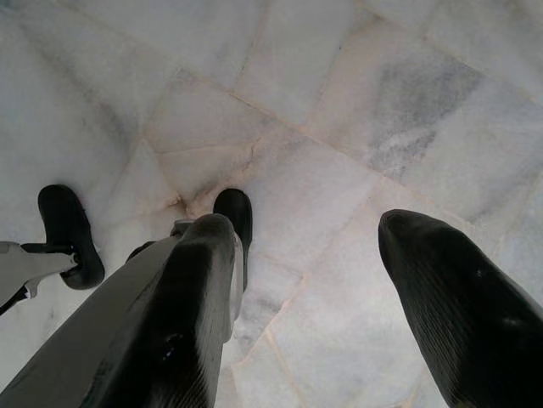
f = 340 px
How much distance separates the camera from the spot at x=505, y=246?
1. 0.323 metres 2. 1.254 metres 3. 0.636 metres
3
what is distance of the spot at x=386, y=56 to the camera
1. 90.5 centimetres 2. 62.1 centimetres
2
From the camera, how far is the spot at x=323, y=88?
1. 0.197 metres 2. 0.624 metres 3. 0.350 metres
2
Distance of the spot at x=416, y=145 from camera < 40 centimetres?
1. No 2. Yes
1
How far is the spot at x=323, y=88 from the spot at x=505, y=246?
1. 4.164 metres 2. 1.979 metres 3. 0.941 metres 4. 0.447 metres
4
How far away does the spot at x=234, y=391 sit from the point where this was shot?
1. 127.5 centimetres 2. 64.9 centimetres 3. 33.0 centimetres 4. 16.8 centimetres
2
